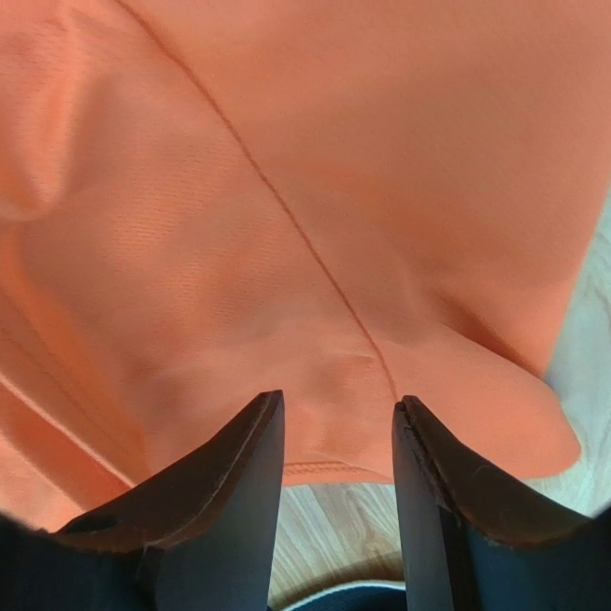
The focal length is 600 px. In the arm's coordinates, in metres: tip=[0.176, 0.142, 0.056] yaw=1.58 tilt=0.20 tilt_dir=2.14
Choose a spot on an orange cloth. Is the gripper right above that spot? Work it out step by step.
Orange cloth: pixel (98, 194)
Spot straight below the gripper: (310, 287)
Offset right in the image ≈ -0.052 m
Offset up in the image ≈ 0.037 m
Image right, in the arm's axes = (cos(yaw), sin(yaw)) = (cos(1.58), sin(1.58)) = (-0.009, 1.000)
Image up, in the arm's axes = (-sin(yaw), cos(yaw)) = (-1.000, -0.009)
Move = offset right · image right + offset up · image up = -0.052 · (-0.009, 1.000) + 0.037 · (-1.000, -0.009) = (-0.037, -0.052) m
New position = tip + move = (0.176, 0.142) + (-0.037, -0.052) = (0.139, 0.090) m
Distance to move = √((-0.037)² + (-0.052)²) = 0.064 m
Lined up (within 0.02 m)? 0.064 ≥ 0.02, so no
